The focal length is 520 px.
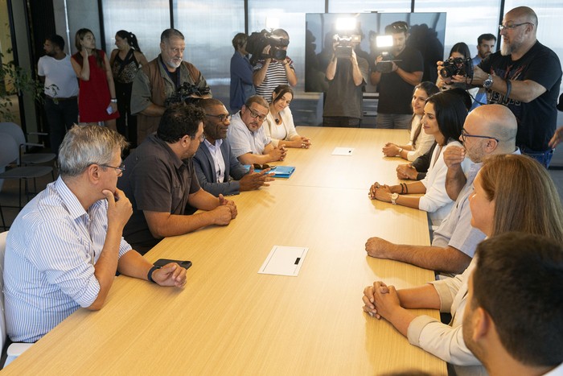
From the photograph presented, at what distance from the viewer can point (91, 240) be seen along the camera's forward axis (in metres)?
1.97

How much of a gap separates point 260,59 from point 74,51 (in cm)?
414

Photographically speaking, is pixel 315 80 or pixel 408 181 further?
pixel 315 80

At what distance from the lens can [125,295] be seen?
6.01 ft

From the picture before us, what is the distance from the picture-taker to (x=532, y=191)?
1.54 m

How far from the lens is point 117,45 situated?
712cm

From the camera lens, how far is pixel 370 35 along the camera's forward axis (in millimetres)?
6766

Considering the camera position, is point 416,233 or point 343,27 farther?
point 343,27

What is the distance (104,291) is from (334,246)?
3.31 feet

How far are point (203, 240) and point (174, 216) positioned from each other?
0.20m

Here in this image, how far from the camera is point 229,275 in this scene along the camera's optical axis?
2004 mm

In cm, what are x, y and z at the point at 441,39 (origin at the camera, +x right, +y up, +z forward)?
(203, 188, 661)

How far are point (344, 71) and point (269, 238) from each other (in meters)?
4.26

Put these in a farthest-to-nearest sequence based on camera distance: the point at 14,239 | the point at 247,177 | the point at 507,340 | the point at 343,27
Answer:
the point at 343,27 > the point at 247,177 > the point at 14,239 > the point at 507,340

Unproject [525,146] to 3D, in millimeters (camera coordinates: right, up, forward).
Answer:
(1718, 294, 3652)

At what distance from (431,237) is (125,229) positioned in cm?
172

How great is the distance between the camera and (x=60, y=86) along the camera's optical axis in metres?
6.64

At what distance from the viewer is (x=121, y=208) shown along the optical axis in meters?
1.95

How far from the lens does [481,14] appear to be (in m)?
6.87

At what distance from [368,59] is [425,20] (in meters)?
0.84

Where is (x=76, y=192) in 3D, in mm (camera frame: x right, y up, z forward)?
(-741, -17, 1879)

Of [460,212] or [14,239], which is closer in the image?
[14,239]

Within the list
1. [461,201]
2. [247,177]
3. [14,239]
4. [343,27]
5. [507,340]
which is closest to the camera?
[507,340]
